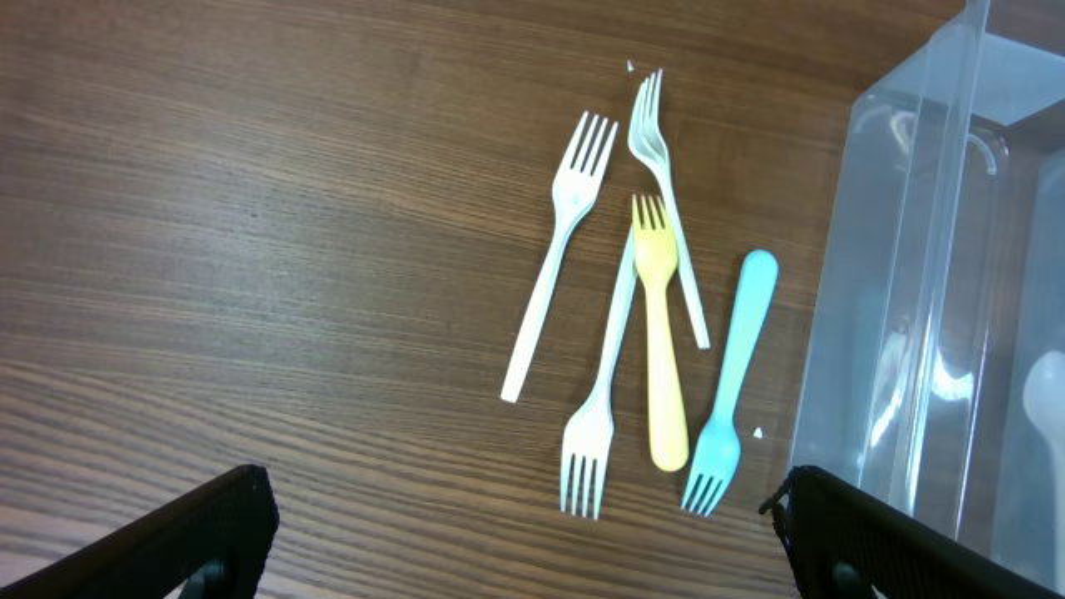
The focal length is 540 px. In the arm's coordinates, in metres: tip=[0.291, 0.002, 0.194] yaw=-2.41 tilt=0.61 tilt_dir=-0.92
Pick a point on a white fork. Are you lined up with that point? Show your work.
White fork: pixel (578, 180)
Where the gripper would land if lowered vertically: (509, 416)
Offset right in the image: about 0.038 m
Offset up in the image: about 0.135 m
Image right, in the arm's axes = (cos(yaw), sin(yaw)) = (cos(-2.41), sin(-2.41)) = (-0.744, -0.668)
Image up, in the arm's axes = (-sin(yaw), cos(yaw)) = (0.668, -0.744)
Move = offset right * image right + offset up * image up = 0.038 * (-0.744, -0.668) + 0.135 * (0.668, -0.744) = (0.062, -0.126) m
New position = tip + move = (0.291, 0.002) + (0.062, -0.126) = (0.353, -0.124) m
Distance to move = sqrt(0.062^2 + (-0.126)^2) = 0.140 m
Lined up (within 0.02 m)? 0.140 >= 0.02, so no
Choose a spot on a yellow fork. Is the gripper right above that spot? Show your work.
Yellow fork: pixel (656, 242)
Where the gripper would land if lowered vertically: (509, 416)
Offset right in the image: about 0.084 m
Offset up in the image: about 0.099 m
Image right, in the arm's axes = (cos(yaw), sin(yaw)) = (cos(-2.41), sin(-2.41)) = (-0.744, -0.668)
Image up, in the arm's axes = (-sin(yaw), cos(yaw)) = (0.668, -0.744)
Move = offset right * image right + offset up * image up = 0.084 * (-0.744, -0.668) + 0.099 * (0.668, -0.744) = (0.004, -0.130) m
New position = tip + move = (0.291, 0.002) + (0.004, -0.130) = (0.295, -0.128) m
Distance to move = sqrt(0.004^2 + (-0.130)^2) = 0.130 m
Lined up (within 0.02 m)? 0.130 >= 0.02, so no
